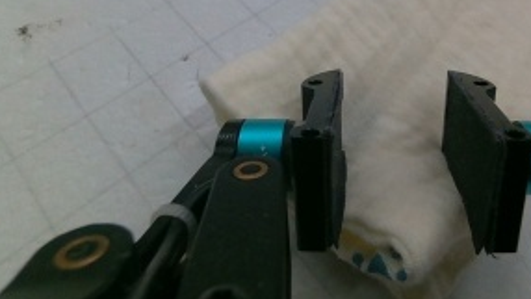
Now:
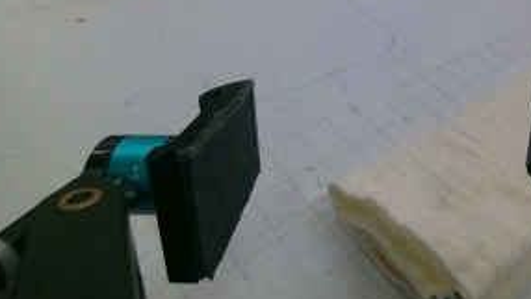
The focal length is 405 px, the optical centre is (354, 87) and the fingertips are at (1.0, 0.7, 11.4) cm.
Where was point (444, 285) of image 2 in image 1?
[367, 242]
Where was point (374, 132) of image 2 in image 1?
out of view
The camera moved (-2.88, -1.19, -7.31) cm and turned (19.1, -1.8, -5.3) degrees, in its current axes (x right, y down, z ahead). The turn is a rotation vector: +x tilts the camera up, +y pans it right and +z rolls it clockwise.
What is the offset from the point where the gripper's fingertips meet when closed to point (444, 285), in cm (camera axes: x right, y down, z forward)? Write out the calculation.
Match in image 1: (367, 242)
Lens distortion: small
Corrected for the turn = (367, 242) rotated by (-19.1, 1.8, 5.3) degrees = (359, 429)
Disparity in y = 429 - 285 = 144 px
Pixels from centre = 429 - 87 = 342 px
Depth = (focal length * move down - pixels from centre * move ahead) / disparity = (405 * (-1.19) - 342 * (-7.31)) / 144 = (-481.95 - (-2500.02)) / 144 = 2018.07 / 144 = 14.0 cm
Right of the camera = (x - centre x) * depth / focal length = (444 - 354) * 14.0 / 405 = 3.1 cm
Down from the camera = (y - centre y) * depth / focal length = (285 - 87) * 14.0 / 405 = 6.8 cm
From the fingertips = (right, down, depth) - fingertips = (3.1, 6.8, 14.0) - (1.0, 0.7, 11.4) = (2.1, 6.1, 2.6) cm
If I closed now, would that point be between the fingertips? no
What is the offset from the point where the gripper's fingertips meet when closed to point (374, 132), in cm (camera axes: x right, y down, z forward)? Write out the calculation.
Match in image 1: out of view, so can't triangulate
Depth ~ 22.5 cm
Right of the camera = (x - centre x) * depth / focal length = (374 - 354) * 22.5 / 405 = 1.1 cm
Down from the camera = (y - centre y) * depth / focal length = (132 - 87) * 22.5 / 405 = 2.5 cm
From the fingertips = (right, down, depth) - fingertips = (1.1, 2.5, 22.5) - (1.0, 0.7, 11.4) = (0.1, 1.8, 11.1) cm
If I closed now, would that point be between the fingertips? no
